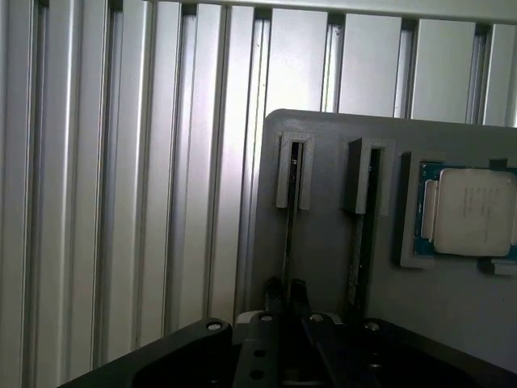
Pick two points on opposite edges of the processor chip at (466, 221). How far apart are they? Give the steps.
Actual size ≈ 4.2 cm
Opposite edges: (465, 255), (469, 168)
Size in the image = √((469 - 465)² + (255 - 168)²) = 87 px
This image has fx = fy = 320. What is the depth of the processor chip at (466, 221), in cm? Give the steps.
Distance from the camera = focal length · actual size / size in the image = 320 · 4.2 / 87 = 15.4 cm
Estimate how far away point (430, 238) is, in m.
0.15
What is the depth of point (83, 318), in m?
0.18
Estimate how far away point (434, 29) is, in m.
0.17
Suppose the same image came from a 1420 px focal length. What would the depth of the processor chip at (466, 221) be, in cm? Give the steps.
Distance from the camera = focal length · actual size / size in the image = 1420 · 4.2 / 87 = 68.6 cm
